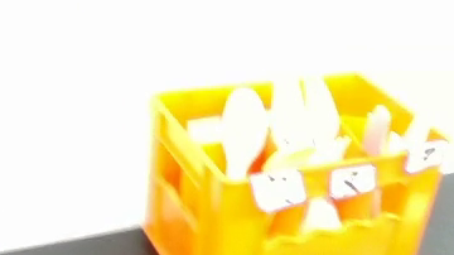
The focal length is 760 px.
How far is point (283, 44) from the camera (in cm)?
65.1
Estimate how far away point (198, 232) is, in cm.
55.3
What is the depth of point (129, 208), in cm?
67.3
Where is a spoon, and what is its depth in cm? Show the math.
Location: (244, 118)
Opposite edges: (221, 133), (266, 133)
Apparent span = 266 - 221 = 45 px
True span ~ 3.5 cm
Distance from the camera = focal length * true span / apparent span = 760 * 3.5 / 45 = 59.1 cm
